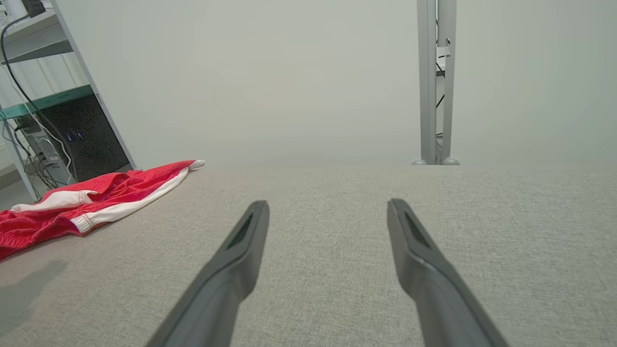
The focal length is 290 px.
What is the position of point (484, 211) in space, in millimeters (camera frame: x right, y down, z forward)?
(178, 39, 286)

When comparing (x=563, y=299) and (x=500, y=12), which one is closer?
(x=563, y=299)

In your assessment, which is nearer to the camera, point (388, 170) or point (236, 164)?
point (388, 170)

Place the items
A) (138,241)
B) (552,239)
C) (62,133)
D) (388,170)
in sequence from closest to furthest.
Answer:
(552,239), (138,241), (388,170), (62,133)

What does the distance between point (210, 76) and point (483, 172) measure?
2.327ft

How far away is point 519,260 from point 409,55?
1.656 ft

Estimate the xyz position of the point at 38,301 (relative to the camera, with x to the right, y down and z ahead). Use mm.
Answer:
(-275, 131, 298)

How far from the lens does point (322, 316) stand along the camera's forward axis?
0.699 ft

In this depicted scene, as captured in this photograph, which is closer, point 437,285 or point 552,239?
point 437,285

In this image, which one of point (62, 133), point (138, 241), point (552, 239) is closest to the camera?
point (552, 239)

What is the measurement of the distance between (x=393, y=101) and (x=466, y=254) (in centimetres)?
48.8

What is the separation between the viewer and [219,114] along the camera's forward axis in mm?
853

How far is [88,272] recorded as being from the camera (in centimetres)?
32.3

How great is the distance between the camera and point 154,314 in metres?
0.248

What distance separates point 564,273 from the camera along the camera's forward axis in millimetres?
203

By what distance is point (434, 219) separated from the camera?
28.7cm

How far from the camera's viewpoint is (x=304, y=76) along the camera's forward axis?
2.339 ft

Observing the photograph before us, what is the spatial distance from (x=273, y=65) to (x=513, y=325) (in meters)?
0.697

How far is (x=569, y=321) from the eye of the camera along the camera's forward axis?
0.563ft

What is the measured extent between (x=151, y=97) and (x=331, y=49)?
1.933 feet

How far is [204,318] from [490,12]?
0.681m

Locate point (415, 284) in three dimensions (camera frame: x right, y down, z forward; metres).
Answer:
(0.029, 0.030, 0.077)

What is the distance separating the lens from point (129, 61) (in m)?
0.886
